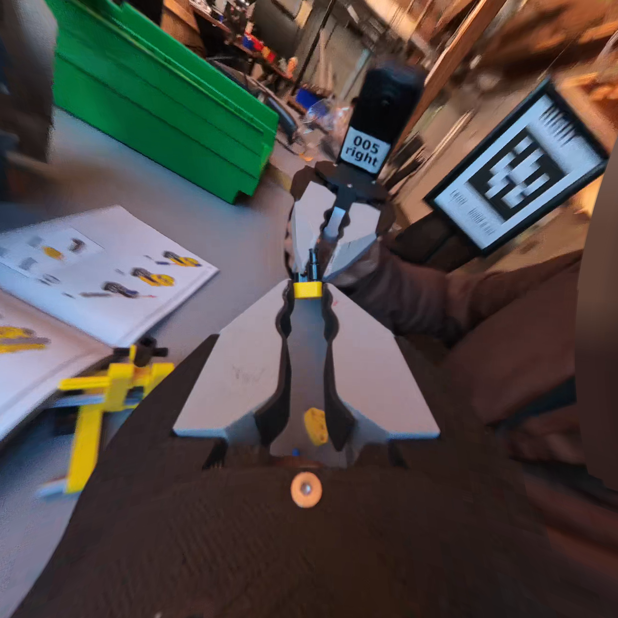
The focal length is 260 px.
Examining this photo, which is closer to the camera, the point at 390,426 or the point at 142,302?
the point at 390,426

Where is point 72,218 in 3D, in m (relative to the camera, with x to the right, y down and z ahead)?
(-0.179, -0.069, 0.196)

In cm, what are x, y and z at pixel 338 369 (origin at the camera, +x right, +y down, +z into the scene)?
(0.9, 1.9, 8.1)

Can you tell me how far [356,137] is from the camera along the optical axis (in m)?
0.229

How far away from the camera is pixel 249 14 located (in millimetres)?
4179

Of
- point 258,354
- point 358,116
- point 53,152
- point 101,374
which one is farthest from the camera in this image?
point 53,152

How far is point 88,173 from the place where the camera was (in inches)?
9.58

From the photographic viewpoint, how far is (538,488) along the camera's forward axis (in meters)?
0.192

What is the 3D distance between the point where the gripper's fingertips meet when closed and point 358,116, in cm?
16.3

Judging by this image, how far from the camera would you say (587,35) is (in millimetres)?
2992

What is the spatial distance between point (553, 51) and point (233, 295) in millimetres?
5868

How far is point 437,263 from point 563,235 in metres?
4.635

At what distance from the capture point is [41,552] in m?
0.094

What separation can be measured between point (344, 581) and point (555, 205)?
2.904 ft

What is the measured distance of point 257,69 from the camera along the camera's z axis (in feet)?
14.219

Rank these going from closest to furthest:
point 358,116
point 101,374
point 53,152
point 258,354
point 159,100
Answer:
1. point 258,354
2. point 101,374
3. point 358,116
4. point 53,152
5. point 159,100

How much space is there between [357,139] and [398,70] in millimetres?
54

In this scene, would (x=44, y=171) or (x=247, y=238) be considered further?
(x=247, y=238)

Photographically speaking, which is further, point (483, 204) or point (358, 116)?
point (483, 204)

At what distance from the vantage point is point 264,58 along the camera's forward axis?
386.6 cm

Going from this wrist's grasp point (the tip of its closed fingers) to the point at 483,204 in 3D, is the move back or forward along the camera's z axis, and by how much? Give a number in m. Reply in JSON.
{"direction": "forward", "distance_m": 0.517}

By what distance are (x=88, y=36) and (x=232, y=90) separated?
0.729 feet

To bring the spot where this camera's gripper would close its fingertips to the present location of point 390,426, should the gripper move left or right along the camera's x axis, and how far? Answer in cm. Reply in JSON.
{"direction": "right", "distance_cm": 2.1}

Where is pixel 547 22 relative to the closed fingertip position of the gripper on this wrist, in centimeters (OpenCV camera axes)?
(309.0, -370.6, 321.4)

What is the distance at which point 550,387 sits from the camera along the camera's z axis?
23.2 centimetres

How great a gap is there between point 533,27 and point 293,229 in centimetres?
592.2

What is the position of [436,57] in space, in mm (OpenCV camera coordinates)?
(2227, -4383, 4512)
